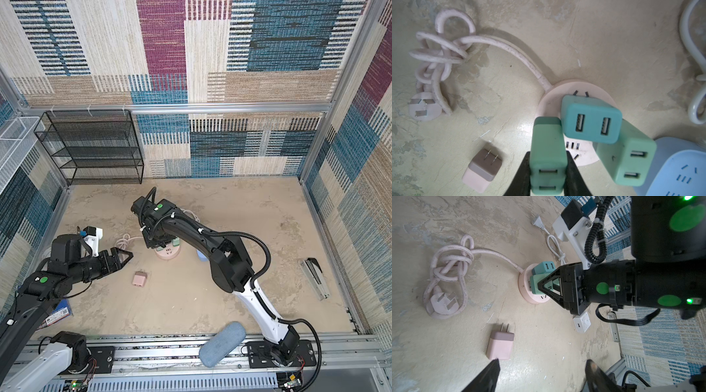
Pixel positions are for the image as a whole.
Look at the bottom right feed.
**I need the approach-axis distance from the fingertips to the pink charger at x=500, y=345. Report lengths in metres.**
0.080 metres

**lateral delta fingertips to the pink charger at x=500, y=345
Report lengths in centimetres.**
7.7 centimetres left

